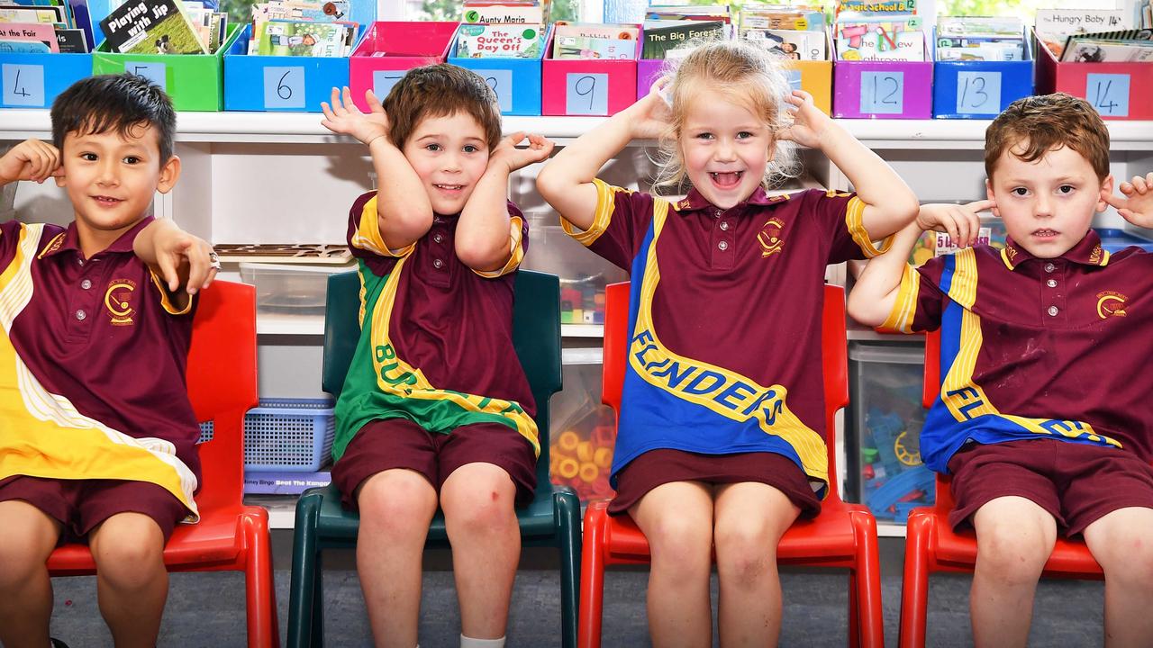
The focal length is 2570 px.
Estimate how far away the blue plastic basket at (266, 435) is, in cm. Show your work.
Endpoints: (200, 435), (334, 435)
Actual size ≈ 19.1 cm
Apparent size = 334 − 200 = 134 px
Distance = focal length × actual size / apparent size = 2570 × 19.1 / 134 = 366.3 cm
